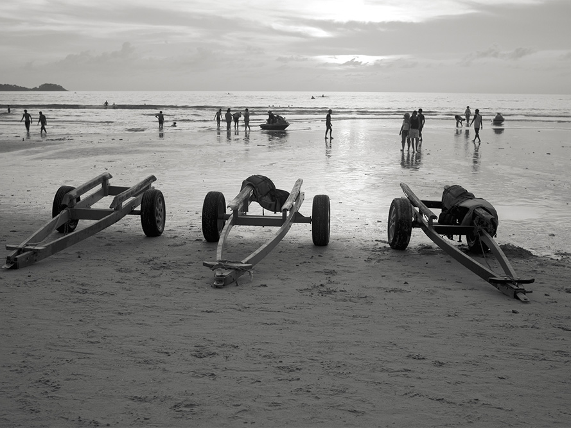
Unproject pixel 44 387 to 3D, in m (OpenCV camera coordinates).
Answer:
(-1.68, 1.22, 3.90)

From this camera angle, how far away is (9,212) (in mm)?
10343

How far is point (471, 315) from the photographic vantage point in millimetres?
5501

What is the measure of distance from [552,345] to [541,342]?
0.28 ft

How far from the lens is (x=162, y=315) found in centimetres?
534

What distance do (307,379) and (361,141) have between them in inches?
970

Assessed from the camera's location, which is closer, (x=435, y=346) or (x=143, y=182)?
(x=435, y=346)

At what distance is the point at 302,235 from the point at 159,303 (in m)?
3.90

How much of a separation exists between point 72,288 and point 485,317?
4347mm

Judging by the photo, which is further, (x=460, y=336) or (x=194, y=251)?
(x=194, y=251)

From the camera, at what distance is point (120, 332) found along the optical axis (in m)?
4.89

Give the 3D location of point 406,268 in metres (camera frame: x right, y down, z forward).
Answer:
(1.57, 0.70, 7.24)

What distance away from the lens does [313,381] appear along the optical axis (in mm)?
4077

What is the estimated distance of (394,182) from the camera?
14649mm

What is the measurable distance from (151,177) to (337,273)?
421cm

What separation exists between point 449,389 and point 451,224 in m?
4.72

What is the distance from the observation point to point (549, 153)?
22.8m

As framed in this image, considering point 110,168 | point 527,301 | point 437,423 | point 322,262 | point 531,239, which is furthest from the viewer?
point 110,168

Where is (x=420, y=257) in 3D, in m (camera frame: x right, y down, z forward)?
(1.88, 0.61, 7.82)

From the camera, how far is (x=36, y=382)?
3.97 m

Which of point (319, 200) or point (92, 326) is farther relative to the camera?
point (319, 200)

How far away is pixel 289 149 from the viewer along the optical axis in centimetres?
2325

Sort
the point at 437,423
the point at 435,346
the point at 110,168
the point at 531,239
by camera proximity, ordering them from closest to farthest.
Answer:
the point at 437,423 → the point at 435,346 → the point at 531,239 → the point at 110,168
